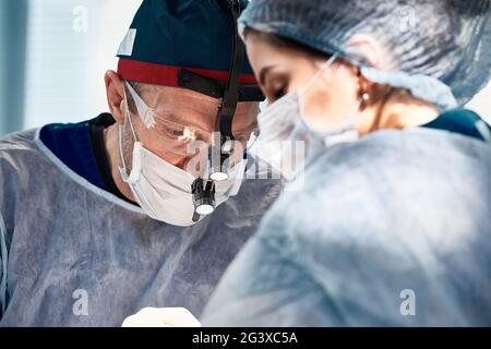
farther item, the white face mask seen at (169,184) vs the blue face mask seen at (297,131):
The white face mask
